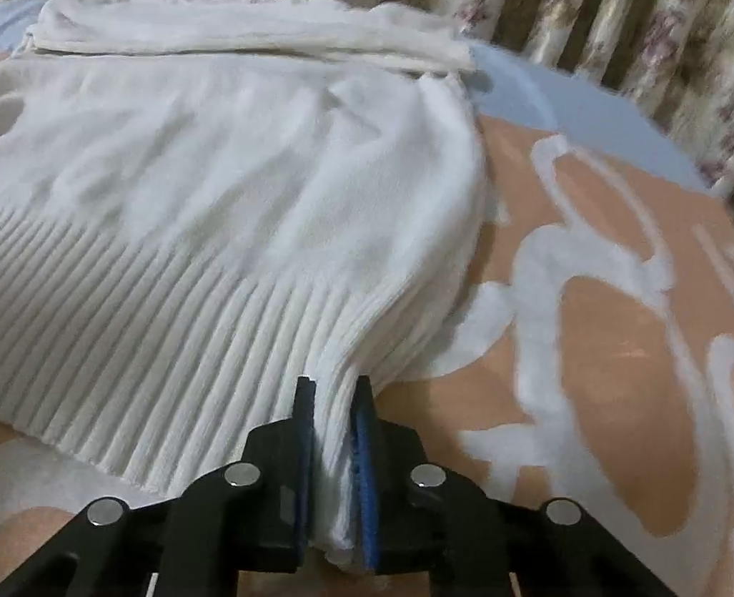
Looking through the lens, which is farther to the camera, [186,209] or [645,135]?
[645,135]

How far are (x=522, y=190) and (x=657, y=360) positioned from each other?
124mm

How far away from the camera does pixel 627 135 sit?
38.0 cm

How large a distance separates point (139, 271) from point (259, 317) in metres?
0.05

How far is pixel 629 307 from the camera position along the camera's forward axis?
0.20 meters

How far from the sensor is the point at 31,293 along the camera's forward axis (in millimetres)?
122

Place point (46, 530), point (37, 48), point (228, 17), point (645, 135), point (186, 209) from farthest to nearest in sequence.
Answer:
point (645, 135) > point (228, 17) > point (37, 48) > point (186, 209) > point (46, 530)

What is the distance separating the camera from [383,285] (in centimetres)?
15.6

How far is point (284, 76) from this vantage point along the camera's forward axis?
23.5cm

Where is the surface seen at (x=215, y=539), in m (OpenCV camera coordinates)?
(-0.023, 0.039, 0.060)

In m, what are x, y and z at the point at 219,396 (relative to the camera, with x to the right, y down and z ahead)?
(-0.042, 0.028, 0.119)

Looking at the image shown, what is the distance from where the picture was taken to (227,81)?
218mm

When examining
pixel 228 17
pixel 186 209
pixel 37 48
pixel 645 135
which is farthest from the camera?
pixel 645 135

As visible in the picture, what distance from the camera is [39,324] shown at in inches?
4.58

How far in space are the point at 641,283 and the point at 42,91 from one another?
0.37 meters

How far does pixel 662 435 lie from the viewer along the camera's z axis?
14.9 centimetres

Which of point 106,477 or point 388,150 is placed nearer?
point 106,477

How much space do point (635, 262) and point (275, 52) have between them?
0.959 ft

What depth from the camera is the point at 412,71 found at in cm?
31.4

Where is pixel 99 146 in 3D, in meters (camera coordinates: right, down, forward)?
(-0.127, -0.073, 0.175)

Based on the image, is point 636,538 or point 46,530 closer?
point 46,530

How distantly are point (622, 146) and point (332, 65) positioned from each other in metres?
0.28

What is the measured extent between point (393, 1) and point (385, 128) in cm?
56.8
